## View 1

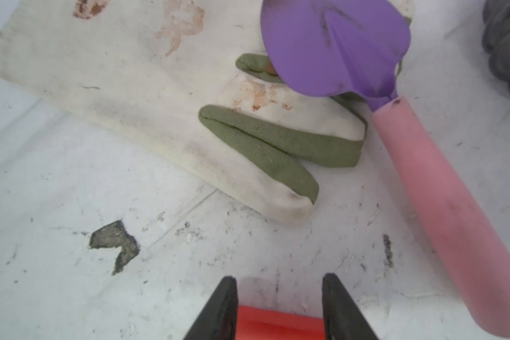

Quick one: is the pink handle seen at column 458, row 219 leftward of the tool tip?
No.

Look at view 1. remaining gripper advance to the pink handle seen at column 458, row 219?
I'd say 0.012 metres.

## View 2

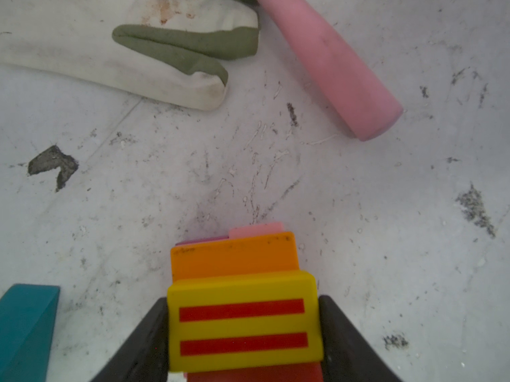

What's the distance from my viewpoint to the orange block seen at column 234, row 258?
Somewhere near 0.103 metres.

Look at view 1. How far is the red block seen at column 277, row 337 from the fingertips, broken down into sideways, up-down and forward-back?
Move 0.001 metres right, 0.033 metres down and 0.000 metres back.

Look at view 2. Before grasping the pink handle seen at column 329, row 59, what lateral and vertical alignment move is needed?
Roughly 0.047 metres right and 0.086 metres up.

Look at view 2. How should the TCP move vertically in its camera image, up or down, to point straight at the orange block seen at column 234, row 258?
That's a move up.

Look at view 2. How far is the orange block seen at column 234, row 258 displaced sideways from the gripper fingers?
Best guess: 0.003 metres left.

